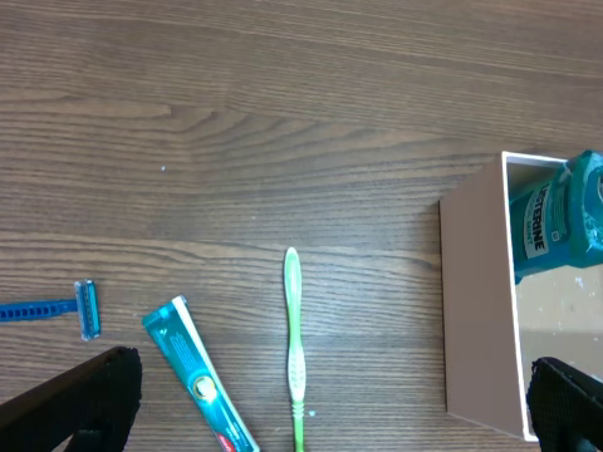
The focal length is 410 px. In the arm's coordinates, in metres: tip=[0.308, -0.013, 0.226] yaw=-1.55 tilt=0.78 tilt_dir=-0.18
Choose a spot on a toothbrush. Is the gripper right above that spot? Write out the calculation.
Toothbrush: at (295, 352)
Going straight down, the gripper lands at: (271, 358)
Error right in the picture ≈ 0.017 m
Error up in the picture ≈ 0.006 m
Picture right, in the arm's axes = (cos(yaw), sin(yaw)) = (cos(-1.55), sin(-1.55)) = (0.021, -1.000)
Picture up, in the arm's axes = (-sin(yaw), cos(yaw)) = (1.000, 0.021)
Move = error right · picture right + error up · picture up = 0.017 · (0.021, -1.000) + 0.006 · (1.000, 0.021) = (0.006, -0.017) m
New position = tip + move = (0.308, -0.013) + (0.006, -0.017) = (0.314, -0.030) m
Distance to move = √(0.006² + (-0.017)²) = 0.018 m
Lined up (within 0.02 m)? 0.018 < 0.02, so yes
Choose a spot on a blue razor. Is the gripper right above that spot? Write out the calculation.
Blue razor: at (18, 312)
Going straight down, the gripper lands at: (271, 358)
Error right in the picture ≈ -0.183 m
Error up in the picture ≈ 0.031 m
Picture right, in the arm's axes = (cos(yaw), sin(yaw)) = (cos(-1.55), sin(-1.55)) = (0.021, -1.000)
Picture up, in the arm's axes = (-sin(yaw), cos(yaw)) = (1.000, 0.021)
Move = error right · picture right + error up · picture up = -0.183 · (0.021, -1.000) + 0.031 · (1.000, 0.021) = (0.027, 0.184) m
New position = tip + move = (0.308, -0.013) + (0.027, 0.184) = (0.335, 0.171) m
Distance to move = √(0.027² + 0.184²) = 0.186 m
Lined up (within 0.02 m)? 0.186 ≥ 0.02, so no
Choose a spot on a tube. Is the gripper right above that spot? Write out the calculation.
Tube: at (195, 378)
Going straight down, the gripper lands at: (271, 358)
Error right in the picture ≈ -0.054 m
Error up in the picture ≈ -0.014 m
Picture right, in the arm's axes = (cos(yaw), sin(yaw)) = (cos(-1.55), sin(-1.55)) = (0.021, -1.000)
Picture up, in the arm's axes = (-sin(yaw), cos(yaw)) = (1.000, 0.021)
Move = error right · picture right + error up · picture up = -0.054 · (0.021, -1.000) + (-0.014) · (1.000, 0.021) = (-0.015, 0.054) m
New position = tip + move = (0.308, -0.013) + (-0.015, 0.054) = (0.293, 0.041) m
Distance to move = √((-0.015)² + 0.054²) = 0.056 m
Lined up (within 0.02 m)? 0.056 ≥ 0.02, so no
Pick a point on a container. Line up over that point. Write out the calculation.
Container: at (483, 315)
Going straight down, the gripper lands at: (271, 358)
Error right in the picture ≈ 0.143 m
Error up in the picture ≈ 0.030 m
Picture right, in the arm's axes = (cos(yaw), sin(yaw)) = (cos(-1.55), sin(-1.55)) = (0.021, -1.000)
Picture up, in the arm's axes = (-sin(yaw), cos(yaw)) = (1.000, 0.021)
Move = error right · picture right + error up · picture up = 0.143 · (0.021, -1.000) + 0.030 · (1.000, 0.021) = (0.033, -0.142) m
New position = tip + move = (0.308, -0.013) + (0.033, -0.142) = (0.341, -0.155) m
Distance to move = √(0.033² + (-0.142)²) = 0.146 m
Lined up to begin with (within 0.02 m)? 0.146 ≥ 0.02, so no
